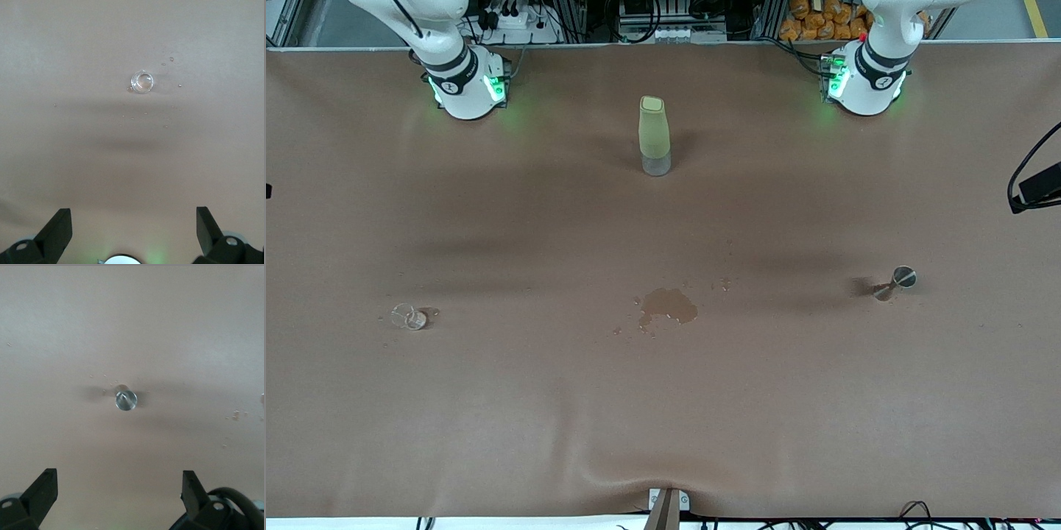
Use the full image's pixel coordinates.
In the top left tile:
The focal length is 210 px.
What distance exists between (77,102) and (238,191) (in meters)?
0.510

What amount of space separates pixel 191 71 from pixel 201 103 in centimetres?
8.3

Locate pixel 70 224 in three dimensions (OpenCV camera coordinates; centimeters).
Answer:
(-4.4, 6.6, 15.5)

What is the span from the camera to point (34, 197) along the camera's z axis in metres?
0.705

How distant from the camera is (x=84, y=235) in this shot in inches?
27.78

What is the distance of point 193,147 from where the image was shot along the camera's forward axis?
0.563 meters

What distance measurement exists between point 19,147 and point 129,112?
36.2 cm

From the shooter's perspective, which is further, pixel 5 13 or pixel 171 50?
pixel 5 13

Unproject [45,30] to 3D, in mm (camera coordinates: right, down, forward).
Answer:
(-223, -262, 566)

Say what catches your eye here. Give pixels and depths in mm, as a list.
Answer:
- cup (142, 82): 549 mm

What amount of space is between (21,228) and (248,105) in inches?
31.97

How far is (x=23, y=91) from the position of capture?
62.1 centimetres

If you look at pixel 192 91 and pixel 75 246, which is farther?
pixel 75 246

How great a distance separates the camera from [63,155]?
0.647 meters

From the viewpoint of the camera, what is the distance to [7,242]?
77.7 cm

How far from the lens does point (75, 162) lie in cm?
64.5

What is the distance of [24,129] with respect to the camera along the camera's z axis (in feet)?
2.135

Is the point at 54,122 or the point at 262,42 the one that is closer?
the point at 262,42
